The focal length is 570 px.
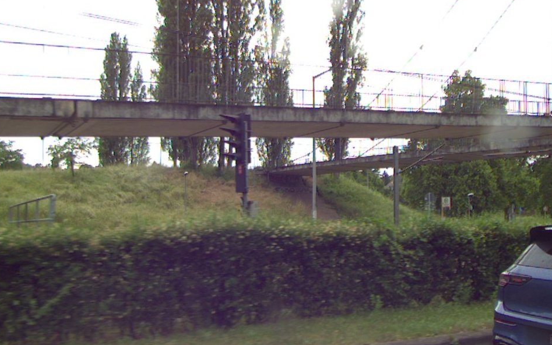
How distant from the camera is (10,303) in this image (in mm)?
5827

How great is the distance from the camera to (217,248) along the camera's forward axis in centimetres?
698

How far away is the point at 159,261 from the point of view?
6.68m

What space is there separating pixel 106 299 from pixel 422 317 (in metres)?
3.67

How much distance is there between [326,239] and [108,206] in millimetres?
33489

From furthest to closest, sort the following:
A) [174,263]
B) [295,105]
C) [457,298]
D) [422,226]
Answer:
[295,105], [422,226], [174,263], [457,298]

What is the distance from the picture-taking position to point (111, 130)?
1581 centimetres

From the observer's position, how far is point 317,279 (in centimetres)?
802

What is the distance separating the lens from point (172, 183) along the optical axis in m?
47.0

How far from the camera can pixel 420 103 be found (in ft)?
61.3

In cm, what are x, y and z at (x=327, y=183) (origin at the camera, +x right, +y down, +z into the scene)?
(479, 100, 5511)

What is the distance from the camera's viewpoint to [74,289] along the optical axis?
244 inches

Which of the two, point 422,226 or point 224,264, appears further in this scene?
point 422,226

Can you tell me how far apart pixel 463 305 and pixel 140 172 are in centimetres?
4508

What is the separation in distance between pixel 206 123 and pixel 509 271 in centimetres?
1242

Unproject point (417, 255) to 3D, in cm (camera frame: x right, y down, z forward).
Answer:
(219, 125, 905)

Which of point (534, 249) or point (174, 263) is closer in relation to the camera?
point (534, 249)

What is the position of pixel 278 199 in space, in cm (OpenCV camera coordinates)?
(20, 223, 4859)

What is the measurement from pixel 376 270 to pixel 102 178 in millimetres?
39735

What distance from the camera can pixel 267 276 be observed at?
25.1ft

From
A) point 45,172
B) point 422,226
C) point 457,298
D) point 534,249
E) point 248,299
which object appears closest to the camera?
point 534,249

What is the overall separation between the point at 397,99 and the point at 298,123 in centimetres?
326

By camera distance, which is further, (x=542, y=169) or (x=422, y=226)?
(x=542, y=169)
